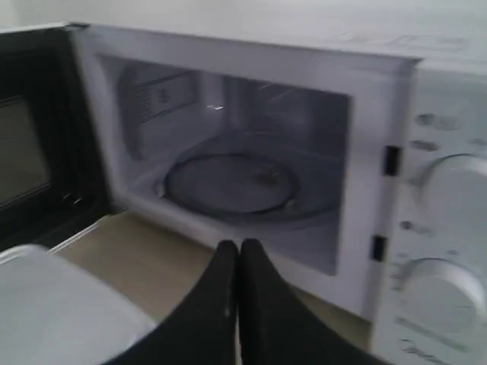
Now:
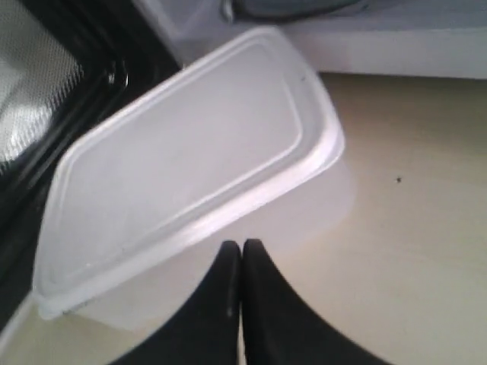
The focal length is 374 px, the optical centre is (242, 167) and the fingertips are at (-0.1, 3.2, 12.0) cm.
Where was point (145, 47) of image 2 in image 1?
[97, 187]
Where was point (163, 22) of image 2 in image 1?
[115, 176]
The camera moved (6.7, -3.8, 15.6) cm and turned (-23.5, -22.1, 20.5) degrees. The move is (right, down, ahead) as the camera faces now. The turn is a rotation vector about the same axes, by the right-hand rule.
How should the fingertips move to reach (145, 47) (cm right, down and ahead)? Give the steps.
Same point in image 1: (97, 187)
Lens distortion: small
With the camera's turn undone = (97, 187) rotated by (23.5, 22.1, -20.5) degrees = (232, 57)
Disparity in x = 232 - 145 = 87 px
Pixels from centre = 232 - 242 = -10 px
Depth = (focal length * move right - pixels from centre * move ahead) / disparity = (374 * 6.7 - (-10) * 15.6) / 87 = (2505.8 - (-156)) / 87 = 2661.8 / 87 = 30.6 cm
Right of the camera ≈ -7.8 cm
Down from the camera ≈ -9.7 cm
From the fingertips = (right, down, depth) - fingertips = (-7.8, -9.7, 30.6) - (-0.1, 3.2, 12.0) = (-7.7, -12.9, 18.6) cm
Would the fingertips close on that exact spot? no
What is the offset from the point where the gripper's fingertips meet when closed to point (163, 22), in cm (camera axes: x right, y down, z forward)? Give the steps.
Same point in image 1: (115, 176)
Lens distortion: small
With the camera's turn undone = (115, 176) rotated by (23.5, 22.1, -20.5) degrees = (243, 40)
Disparity in x = 243 - 163 = 80 px
Pixels from centre = 243 - 242 = 1 px
Depth = (focal length * move right - pixels from centre * move ahead) / disparity = (374 * 6.7 - 1 * 15.6) / 80 = (2505.8 - 15.6) / 80 = 2490.2 / 80 = 31.1 cm
Right of the camera ≈ -6.4 cm
Down from the camera ≈ -11.9 cm
From the fingertips = (right, down, depth) - fingertips = (-6.4, -11.9, 31.1) - (-0.1, 3.2, 12.0) = (-6.3, -15.1, 19.1) cm
Would the fingertips close on that exact spot? no
